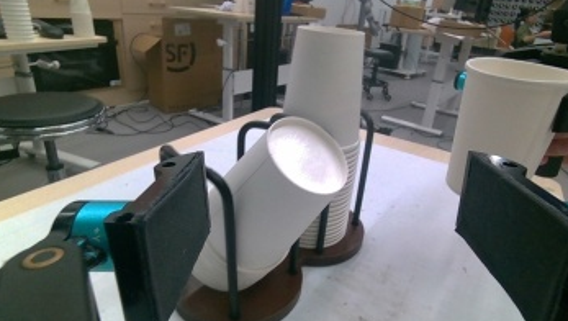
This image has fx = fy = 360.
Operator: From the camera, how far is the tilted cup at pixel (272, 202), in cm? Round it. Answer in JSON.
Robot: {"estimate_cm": 20}
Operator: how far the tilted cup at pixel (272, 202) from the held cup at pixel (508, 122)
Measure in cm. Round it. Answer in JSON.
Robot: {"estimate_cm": 16}
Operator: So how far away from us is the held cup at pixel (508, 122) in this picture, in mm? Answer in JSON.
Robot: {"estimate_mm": 215}
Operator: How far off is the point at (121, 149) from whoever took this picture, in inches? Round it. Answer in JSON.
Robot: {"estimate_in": 78}
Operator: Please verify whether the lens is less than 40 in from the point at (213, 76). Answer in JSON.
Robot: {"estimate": false}
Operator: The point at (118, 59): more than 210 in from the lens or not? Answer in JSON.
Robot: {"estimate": false}
